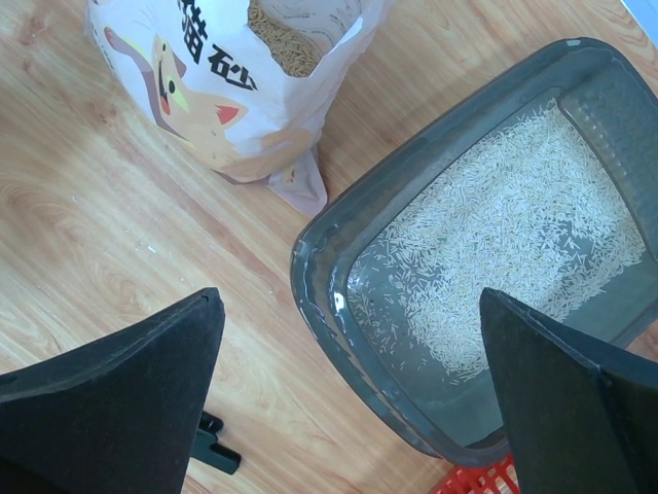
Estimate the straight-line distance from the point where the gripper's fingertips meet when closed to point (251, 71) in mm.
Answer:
123

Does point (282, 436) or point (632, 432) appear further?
point (282, 436)

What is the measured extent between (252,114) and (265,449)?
33.9 cm

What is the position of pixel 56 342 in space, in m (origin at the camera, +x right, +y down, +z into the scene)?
(-0.251, 0.088, 0.418)

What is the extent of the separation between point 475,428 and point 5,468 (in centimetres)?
40.2

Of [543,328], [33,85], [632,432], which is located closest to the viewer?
[632,432]

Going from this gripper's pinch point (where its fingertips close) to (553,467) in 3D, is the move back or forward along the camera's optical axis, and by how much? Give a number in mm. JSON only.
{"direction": "back", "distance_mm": 56}

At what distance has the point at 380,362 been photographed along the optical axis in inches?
12.45

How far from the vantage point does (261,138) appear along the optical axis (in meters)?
0.266

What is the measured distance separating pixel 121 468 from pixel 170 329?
1.25 inches

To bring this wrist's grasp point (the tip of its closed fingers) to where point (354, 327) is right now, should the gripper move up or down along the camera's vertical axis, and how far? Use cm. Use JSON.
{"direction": "down", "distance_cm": 4.0}

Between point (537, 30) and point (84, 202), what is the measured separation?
0.454m

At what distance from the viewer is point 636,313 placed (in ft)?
1.228

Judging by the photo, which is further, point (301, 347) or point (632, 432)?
point (301, 347)

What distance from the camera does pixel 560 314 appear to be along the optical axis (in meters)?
0.443

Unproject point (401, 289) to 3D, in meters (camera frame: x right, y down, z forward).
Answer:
(0.071, 0.042, 0.429)

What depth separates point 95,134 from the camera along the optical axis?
1.310 feet

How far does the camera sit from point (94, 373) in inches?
3.23

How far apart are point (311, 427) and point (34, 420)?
16.23 inches

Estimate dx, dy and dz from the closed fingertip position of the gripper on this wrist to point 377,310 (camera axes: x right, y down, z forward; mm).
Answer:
(46, 45, 281)

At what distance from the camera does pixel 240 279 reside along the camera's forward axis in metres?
0.423

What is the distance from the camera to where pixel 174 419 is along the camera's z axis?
11.3 centimetres

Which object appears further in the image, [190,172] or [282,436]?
[282,436]

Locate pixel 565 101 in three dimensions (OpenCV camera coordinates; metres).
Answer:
(0.196, -0.120, 0.351)

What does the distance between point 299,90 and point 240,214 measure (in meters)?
0.224

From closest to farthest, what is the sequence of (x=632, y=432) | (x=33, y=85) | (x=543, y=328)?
(x=632, y=432) < (x=543, y=328) < (x=33, y=85)

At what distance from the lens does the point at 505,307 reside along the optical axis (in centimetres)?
12.3
